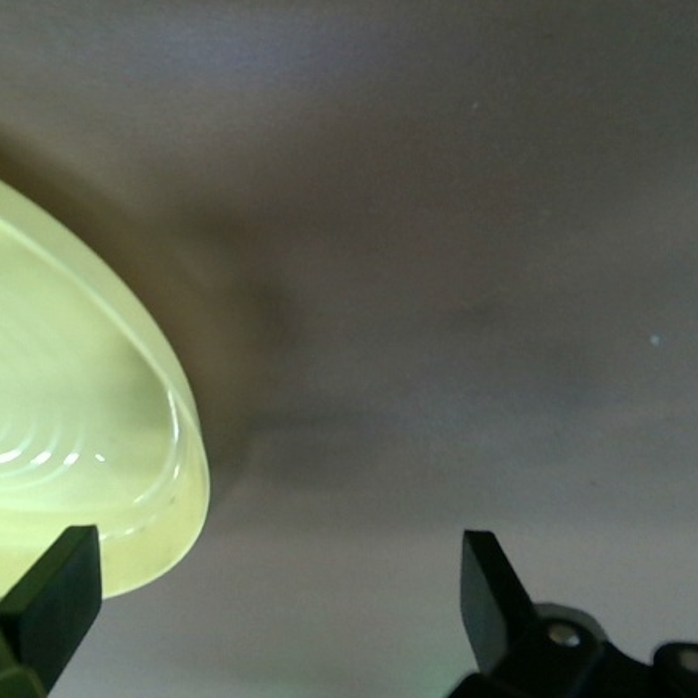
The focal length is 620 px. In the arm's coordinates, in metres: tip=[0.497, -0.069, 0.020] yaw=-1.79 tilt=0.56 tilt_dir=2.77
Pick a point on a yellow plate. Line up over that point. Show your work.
Yellow plate: pixel (2, 396)
Going straight down, the gripper lands at: (298, 461)
Error right in the image ≈ -0.082 m
Error up in the image ≈ 0.025 m
Image right, in the arm's axes = (cos(yaw), sin(yaw)) = (cos(-1.79), sin(-1.79)) = (-0.217, -0.976)
Image up, in the arm's axes = (-sin(yaw), cos(yaw)) = (0.976, -0.217)
Move = error right × image right + error up × image up = -0.082 × (-0.217, -0.976) + 0.025 × (0.976, -0.217) = (0.042, 0.075) m
Goal = tip + move = (0.497, -0.069) + (0.042, 0.075) = (0.539, 0.006) m
Length of the move = √(0.042² + 0.075²) = 0.086 m
Lined up already (within 0.02 m)? 0.086 ≥ 0.02, so no
